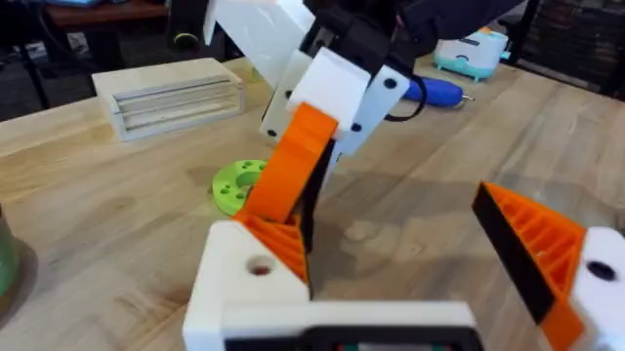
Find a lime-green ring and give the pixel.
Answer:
(234, 185)

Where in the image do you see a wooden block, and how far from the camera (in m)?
(171, 93), 0.507 m

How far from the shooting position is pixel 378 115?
0.722 feet

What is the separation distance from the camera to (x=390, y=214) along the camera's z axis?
1.361ft

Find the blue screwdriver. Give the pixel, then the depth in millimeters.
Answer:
[437, 91], 626 millimeters

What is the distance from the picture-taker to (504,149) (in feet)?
1.836

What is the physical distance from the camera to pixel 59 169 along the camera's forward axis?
0.419 metres

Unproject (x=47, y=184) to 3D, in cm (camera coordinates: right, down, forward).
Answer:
(-29.4, 0.6, 39.8)

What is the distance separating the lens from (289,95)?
22.7cm

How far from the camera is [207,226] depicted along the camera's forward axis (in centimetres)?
37.1

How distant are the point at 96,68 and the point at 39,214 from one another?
1.256 meters

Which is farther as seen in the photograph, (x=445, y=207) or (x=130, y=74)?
(x=130, y=74)

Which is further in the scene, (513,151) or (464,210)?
(513,151)

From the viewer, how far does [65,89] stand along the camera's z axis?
7.902ft

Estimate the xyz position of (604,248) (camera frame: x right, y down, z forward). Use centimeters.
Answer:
(9.8, 2.3, 11.8)

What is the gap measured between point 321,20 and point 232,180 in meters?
0.240

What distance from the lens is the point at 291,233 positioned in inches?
5.80

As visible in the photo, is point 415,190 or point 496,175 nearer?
point 415,190

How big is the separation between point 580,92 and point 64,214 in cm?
98.3

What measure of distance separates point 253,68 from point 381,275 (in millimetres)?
464
